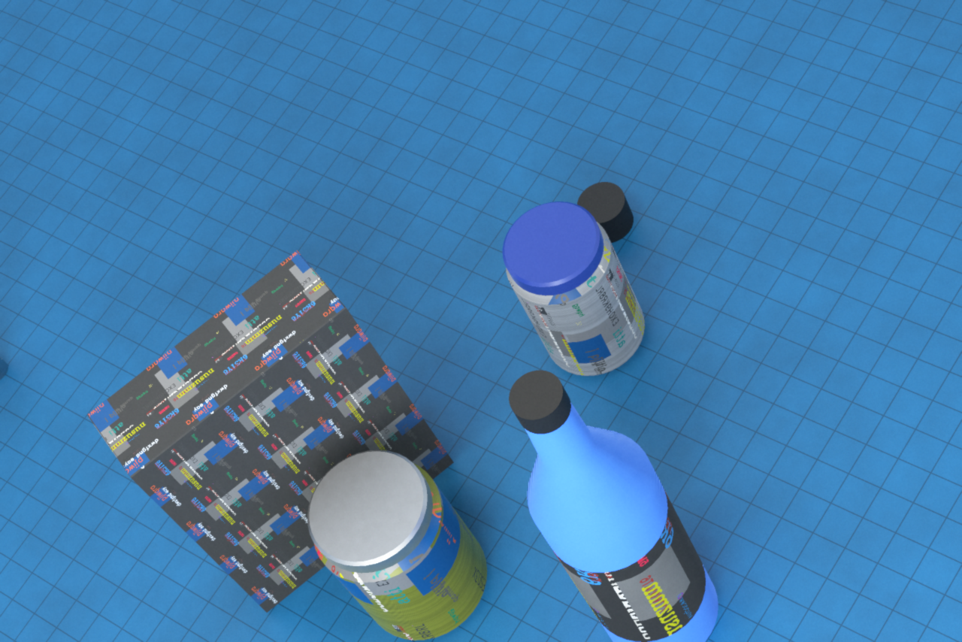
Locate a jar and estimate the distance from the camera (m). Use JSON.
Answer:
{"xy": [573, 288], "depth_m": 1.322}

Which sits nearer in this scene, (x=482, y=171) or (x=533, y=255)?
(x=533, y=255)

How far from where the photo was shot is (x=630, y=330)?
1.391 meters

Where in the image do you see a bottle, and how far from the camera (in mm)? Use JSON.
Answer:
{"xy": [611, 522], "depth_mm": 1131}

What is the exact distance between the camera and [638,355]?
1.415 metres

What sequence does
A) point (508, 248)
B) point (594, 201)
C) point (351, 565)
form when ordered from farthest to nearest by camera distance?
point (594, 201) > point (508, 248) > point (351, 565)

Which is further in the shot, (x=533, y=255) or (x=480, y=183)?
(x=480, y=183)

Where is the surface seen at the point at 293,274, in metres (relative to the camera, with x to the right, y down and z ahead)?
(-0.119, -0.030, 1.263)

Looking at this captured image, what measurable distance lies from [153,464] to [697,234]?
45.0 cm

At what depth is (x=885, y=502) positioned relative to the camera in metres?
1.302

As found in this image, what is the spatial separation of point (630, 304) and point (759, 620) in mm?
239

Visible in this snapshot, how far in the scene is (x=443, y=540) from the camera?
4.199 ft

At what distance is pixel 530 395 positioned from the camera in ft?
3.500

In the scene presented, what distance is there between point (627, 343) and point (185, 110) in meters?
0.482

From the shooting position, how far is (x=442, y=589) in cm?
130.1

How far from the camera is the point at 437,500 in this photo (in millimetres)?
1279

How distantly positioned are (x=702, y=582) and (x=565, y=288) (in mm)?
213

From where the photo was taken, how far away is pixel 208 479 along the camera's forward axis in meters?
1.266

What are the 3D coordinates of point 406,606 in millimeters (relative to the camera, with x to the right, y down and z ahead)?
(-49, 185, 1298)
